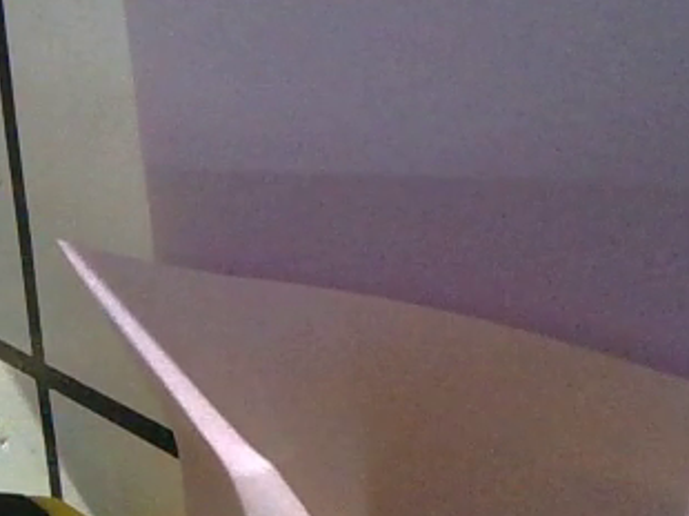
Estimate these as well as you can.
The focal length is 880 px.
[request] How far into the scene is the spot at (514, 410), counting from the camera?
[reply] 77 mm
[request] Let me know the depth of the sheet at (572, 5).
[reply] 65 mm
[request] distance camera the spot at (518, 241)
[reply] 73 mm
[request] From the camera's point of view, is the spot at (332, 176) or the spot at (132, 167) farther away?
[reply] the spot at (132, 167)
[request] How far apart are the sheet at (572, 5) and the spot at (141, 207) in real space, point to point?
[reply] 63 mm
